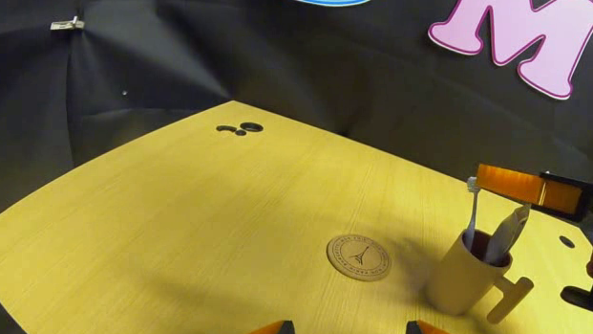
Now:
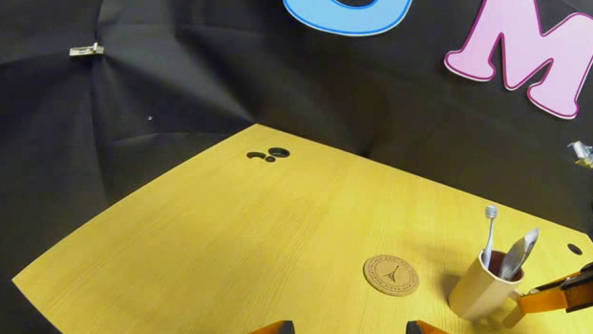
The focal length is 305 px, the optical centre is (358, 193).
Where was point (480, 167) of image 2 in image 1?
[466, 148]
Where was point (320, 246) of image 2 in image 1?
[281, 222]
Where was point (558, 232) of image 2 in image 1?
[549, 223]
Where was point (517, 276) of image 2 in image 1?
[504, 261]
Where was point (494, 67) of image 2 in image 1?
[481, 40]
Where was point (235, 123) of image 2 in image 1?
[211, 100]
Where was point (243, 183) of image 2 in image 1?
[207, 155]
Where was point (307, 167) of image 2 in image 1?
[278, 143]
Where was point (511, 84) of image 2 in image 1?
[500, 59]
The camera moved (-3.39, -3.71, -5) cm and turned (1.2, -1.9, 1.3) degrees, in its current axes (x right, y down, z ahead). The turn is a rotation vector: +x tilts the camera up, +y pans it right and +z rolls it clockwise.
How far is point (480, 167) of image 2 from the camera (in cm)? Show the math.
Same point in image 1: (466, 148)
Lens distortion: too large to triangulate
Depth ≈ 75.2 cm
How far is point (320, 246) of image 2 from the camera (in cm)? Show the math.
Same point in image 1: (281, 222)
Lens distortion: too large to triangulate
Depth ≈ 48.4 cm
